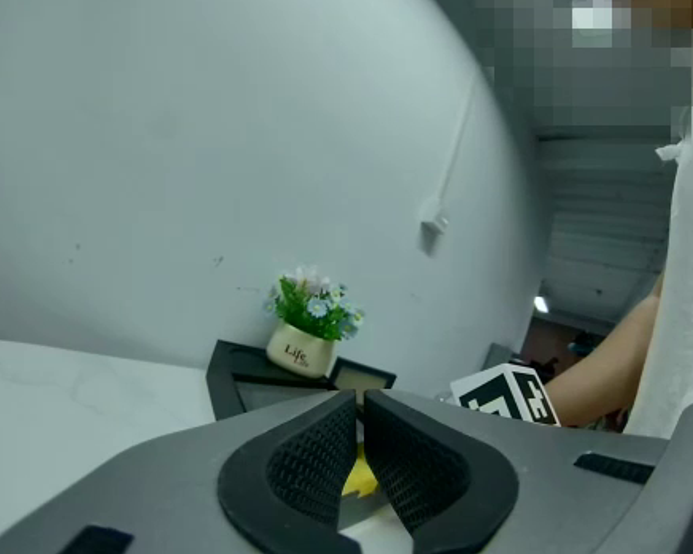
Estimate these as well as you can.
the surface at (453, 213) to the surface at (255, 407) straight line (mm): 847
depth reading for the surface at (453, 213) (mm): 822
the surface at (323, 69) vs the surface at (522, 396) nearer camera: surface at (522, 396)
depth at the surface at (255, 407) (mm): 290
